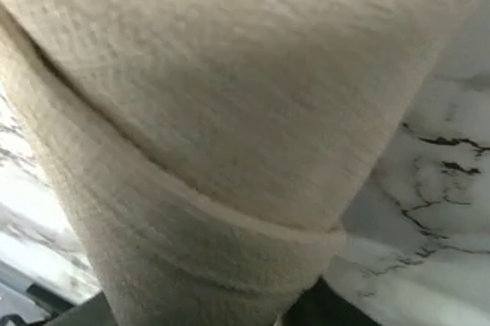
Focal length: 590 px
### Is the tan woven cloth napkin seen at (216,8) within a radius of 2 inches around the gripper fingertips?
No

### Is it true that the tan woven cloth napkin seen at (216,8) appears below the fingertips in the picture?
No

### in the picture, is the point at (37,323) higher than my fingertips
No

